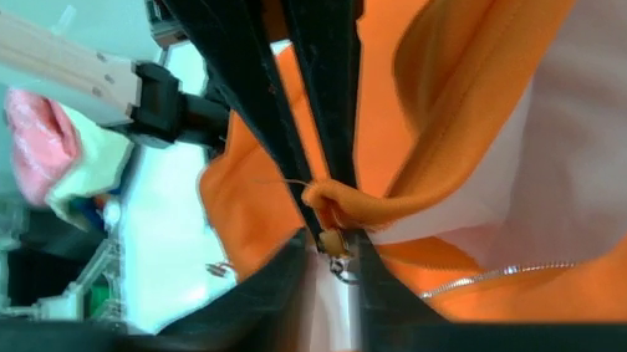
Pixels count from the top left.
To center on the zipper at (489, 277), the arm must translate right.
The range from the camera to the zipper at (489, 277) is 30 centimetres.
